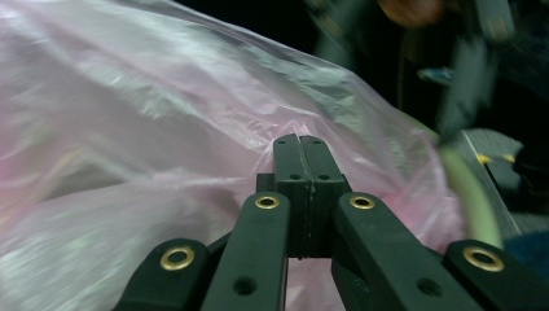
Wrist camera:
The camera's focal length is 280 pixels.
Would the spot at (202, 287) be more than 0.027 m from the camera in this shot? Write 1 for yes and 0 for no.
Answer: 1
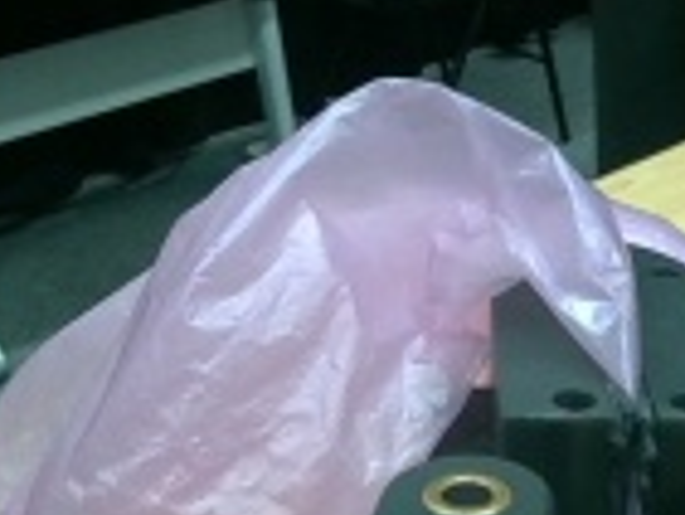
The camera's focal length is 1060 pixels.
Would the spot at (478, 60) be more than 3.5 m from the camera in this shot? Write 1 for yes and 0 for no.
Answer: 0
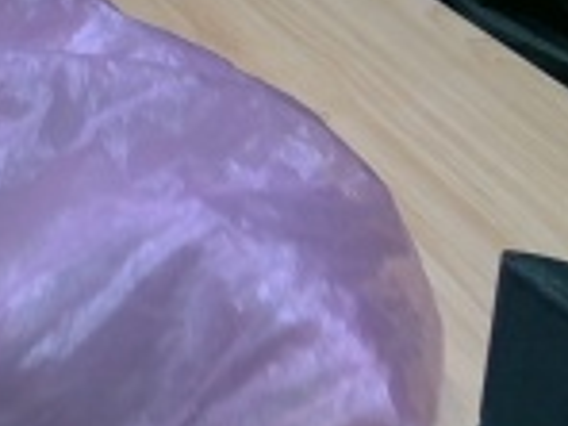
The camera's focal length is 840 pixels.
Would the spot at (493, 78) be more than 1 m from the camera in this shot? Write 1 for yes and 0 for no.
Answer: 0
